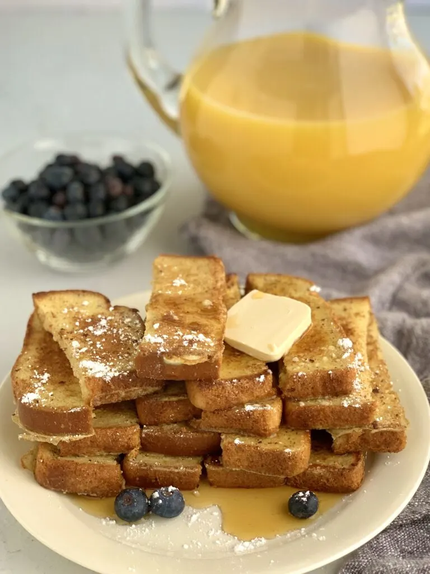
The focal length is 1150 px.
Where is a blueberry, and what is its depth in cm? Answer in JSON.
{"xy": [131, 504], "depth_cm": 51.0}
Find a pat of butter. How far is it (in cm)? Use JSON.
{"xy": [266, 325], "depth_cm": 54.5}
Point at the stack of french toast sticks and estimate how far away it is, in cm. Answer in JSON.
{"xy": [200, 390], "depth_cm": 51.9}
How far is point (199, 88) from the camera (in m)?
0.676
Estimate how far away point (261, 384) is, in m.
0.527
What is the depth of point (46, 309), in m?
0.581
